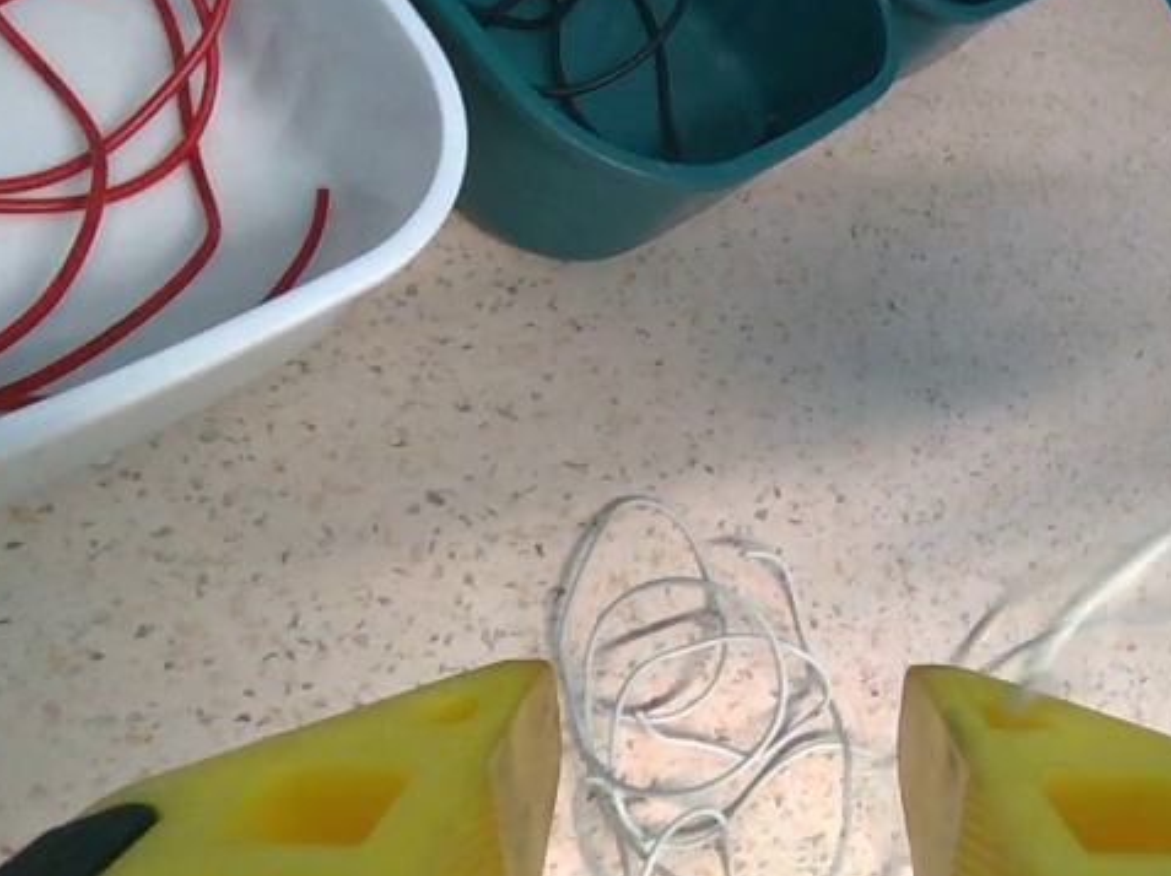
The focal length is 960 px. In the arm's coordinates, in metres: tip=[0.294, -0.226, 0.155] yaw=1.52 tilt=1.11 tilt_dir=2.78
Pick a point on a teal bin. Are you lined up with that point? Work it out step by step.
Teal bin: pixel (781, 47)
Going straight down, the gripper lands at: (365, 831)
Offset right in the image ≈ 0.086 m
Offset up in the image ≈ 0.258 m
Image right, in the arm's axes = (cos(yaw), sin(yaw)) = (cos(1.52), sin(1.52)) = (0.051, 0.999)
Image up, in the arm's axes = (-sin(yaw), cos(yaw)) = (-0.999, 0.051)
Move = offset right × image right + offset up × image up = 0.086 × (0.051, 0.999) + 0.258 × (-0.999, 0.051) = (-0.253, 0.099) m
Target = tip + move = (0.294, -0.226) + (-0.253, 0.099) = (0.041, -0.127) m
Distance to move = √((-0.253)² + 0.099²) = 0.272 m
Lined up (within 0.02 m)? 0.272 ≥ 0.02, so no
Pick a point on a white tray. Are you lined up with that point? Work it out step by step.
White tray: pixel (340, 96)
Going straight down, the gripper lands at: (365, 831)
Offset right in the image ≈ -0.047 m
Offset up in the image ≈ 0.155 m
Image right, in the arm's axes = (cos(yaw), sin(yaw)) = (cos(1.52), sin(1.52)) = (0.051, 0.999)
Image up, in the arm's axes = (-sin(yaw), cos(yaw)) = (-0.999, 0.051)
Move = offset right × image right + offset up × image up = -0.047 × (0.051, 0.999) + 0.155 × (-0.999, 0.051) = (-0.157, -0.039) m
Target = tip + move = (0.294, -0.226) + (-0.157, -0.039) = (0.137, -0.265) m
Distance to move = √((-0.157)² + (-0.039)²) = 0.162 m
Lined up (within 0.02 m)? 0.162 ≥ 0.02, so no
